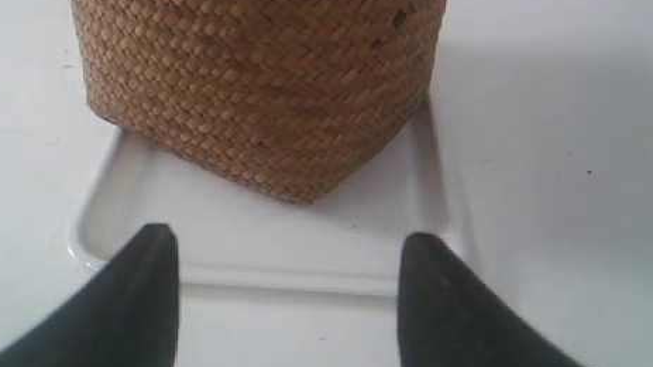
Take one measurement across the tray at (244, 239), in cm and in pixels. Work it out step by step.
True size ≈ 18.7 cm
Opposite edges: (72, 230), (447, 196)
Size in pixels = √((447 − 72)² + (230 − 196)²) = 377 px
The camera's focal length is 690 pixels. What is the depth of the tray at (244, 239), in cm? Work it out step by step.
Distance = focal length × true size / size in pixels = 690 × 18.7 / 377 = 34.2 cm
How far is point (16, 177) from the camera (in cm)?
36.0
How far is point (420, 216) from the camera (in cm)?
34.5
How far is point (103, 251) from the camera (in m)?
0.325
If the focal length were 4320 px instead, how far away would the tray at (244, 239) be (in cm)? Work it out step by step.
Distance = focal length × true size / size in pixels = 4320 × 18.7 / 377 = 214.3 cm
